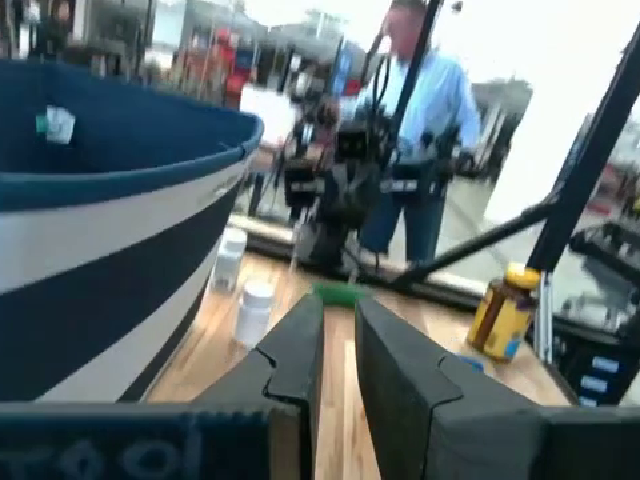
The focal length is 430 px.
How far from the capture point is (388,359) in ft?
0.249

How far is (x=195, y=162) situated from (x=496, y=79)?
4457mm

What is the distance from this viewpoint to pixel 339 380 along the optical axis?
1.648 ft

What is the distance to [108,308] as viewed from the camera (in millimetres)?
198

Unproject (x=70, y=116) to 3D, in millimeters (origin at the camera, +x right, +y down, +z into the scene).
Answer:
(-260, -128, 438)

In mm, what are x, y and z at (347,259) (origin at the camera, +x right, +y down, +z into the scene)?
(49, 35, 791)

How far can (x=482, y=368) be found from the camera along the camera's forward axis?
0.567 metres

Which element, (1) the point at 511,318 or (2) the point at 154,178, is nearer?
(2) the point at 154,178

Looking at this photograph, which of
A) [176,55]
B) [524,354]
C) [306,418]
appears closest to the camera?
[306,418]

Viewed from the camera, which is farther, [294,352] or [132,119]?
[132,119]

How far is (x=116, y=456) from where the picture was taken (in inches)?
1.36

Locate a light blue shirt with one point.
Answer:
(422, 92)

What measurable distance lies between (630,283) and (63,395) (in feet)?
3.236

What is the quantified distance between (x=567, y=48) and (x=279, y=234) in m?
4.100

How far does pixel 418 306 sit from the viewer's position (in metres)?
0.775

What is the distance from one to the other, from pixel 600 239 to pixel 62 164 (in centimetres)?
103.4

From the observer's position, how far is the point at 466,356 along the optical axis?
0.644 m

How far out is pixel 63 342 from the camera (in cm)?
17.5
